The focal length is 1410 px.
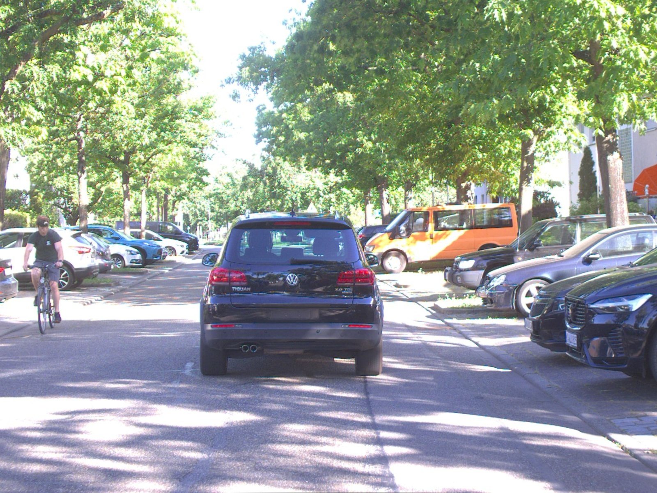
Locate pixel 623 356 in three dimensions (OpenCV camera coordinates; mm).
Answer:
(2486, 920, 11842)

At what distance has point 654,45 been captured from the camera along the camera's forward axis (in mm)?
22939

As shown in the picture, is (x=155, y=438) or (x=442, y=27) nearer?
(x=155, y=438)

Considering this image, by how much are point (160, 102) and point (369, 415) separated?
38.4m

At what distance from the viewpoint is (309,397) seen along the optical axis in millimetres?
12566

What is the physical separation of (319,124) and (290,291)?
57.6 metres

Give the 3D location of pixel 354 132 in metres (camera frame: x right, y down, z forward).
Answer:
(1.23, -5.26, 65.49)

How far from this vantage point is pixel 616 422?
1110cm

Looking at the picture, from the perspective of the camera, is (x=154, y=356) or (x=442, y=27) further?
(x=442, y=27)

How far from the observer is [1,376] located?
49.8 ft

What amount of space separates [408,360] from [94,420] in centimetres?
552

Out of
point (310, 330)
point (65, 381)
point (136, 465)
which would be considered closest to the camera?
point (136, 465)

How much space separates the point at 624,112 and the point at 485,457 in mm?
15086

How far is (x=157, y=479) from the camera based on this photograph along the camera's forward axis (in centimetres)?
850

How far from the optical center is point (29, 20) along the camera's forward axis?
2958 centimetres

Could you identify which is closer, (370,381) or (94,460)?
(94,460)

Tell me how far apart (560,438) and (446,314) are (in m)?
14.1

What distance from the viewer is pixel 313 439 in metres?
10.2

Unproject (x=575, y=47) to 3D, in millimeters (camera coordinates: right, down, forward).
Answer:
(4239, -3376, 24049)

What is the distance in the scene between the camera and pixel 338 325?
516 inches

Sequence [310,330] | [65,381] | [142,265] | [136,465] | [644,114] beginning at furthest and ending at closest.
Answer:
[142,265]
[644,114]
[65,381]
[310,330]
[136,465]

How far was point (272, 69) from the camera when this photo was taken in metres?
45.0

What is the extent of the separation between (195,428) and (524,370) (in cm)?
550
